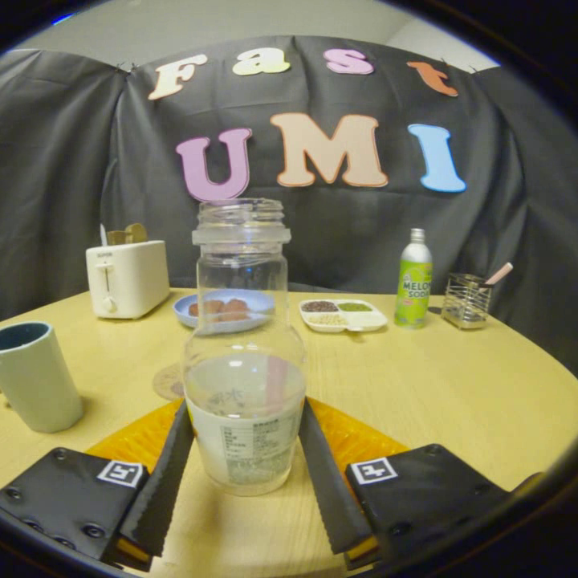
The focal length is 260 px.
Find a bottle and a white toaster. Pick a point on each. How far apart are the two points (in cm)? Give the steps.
Bottle: pixel (242, 366), depth ≈ 10.2 cm
White toaster: pixel (128, 270), depth ≈ 46.8 cm
Gap across the image ≈ 25.3 cm
Depth gap = 46.8 − 10.2 = 36.6 cm
Total distance = √(gap across the image² + depth gap²) = √(25.3² + 36.6²) = 44.5 cm
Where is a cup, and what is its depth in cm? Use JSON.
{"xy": [56, 412], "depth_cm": 17.4}
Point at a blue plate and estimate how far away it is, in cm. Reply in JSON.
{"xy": [260, 302], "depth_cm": 10.3}
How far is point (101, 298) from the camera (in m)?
0.474
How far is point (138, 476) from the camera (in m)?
0.061
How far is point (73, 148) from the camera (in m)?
0.725
